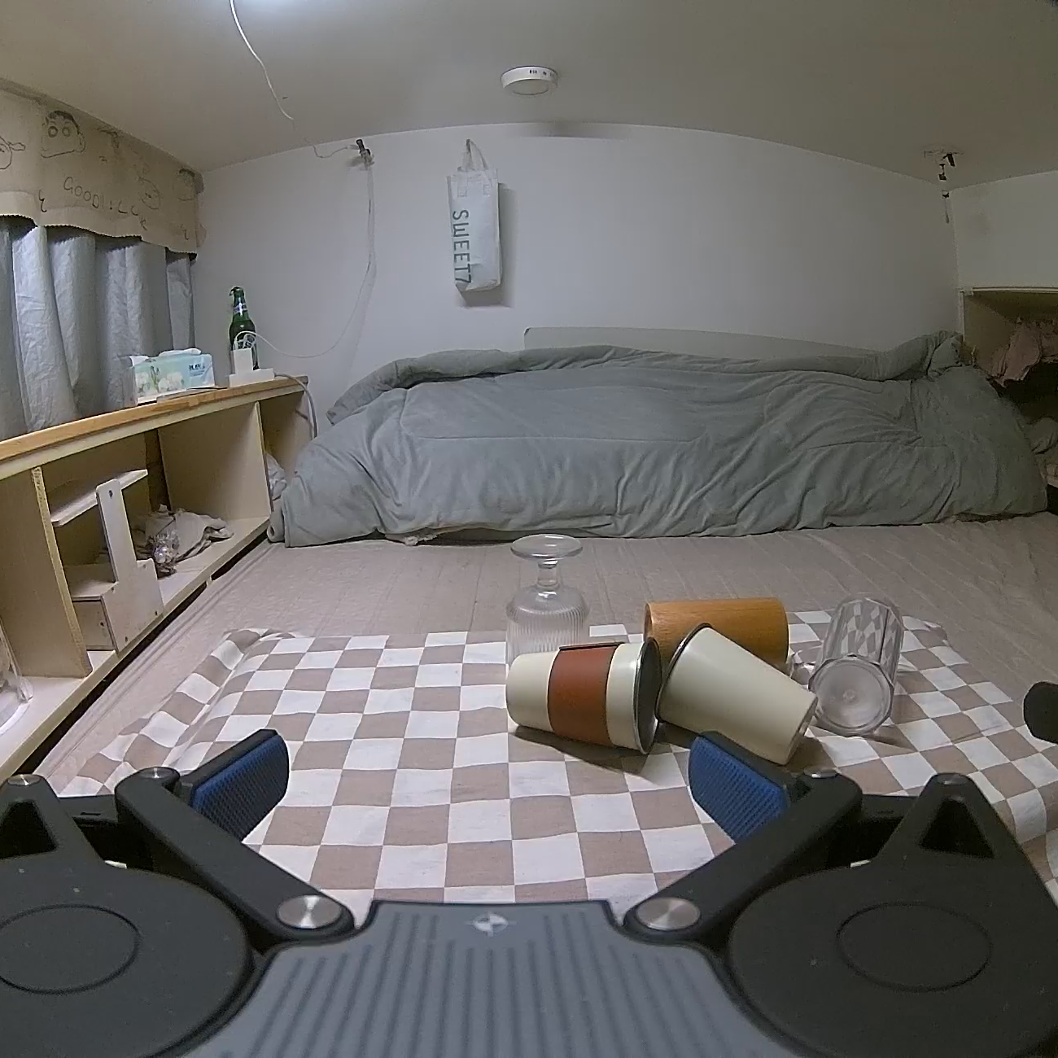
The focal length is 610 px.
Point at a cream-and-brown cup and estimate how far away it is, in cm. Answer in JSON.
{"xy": [592, 692], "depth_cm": 41.3}
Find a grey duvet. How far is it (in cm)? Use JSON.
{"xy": [596, 439], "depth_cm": 117.3}
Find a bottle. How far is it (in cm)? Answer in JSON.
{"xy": [243, 328], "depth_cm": 134.8}
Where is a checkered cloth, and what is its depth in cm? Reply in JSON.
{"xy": [415, 795], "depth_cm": 40.0}
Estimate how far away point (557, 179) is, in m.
1.263
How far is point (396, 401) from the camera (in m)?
1.257
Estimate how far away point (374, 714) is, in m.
0.492
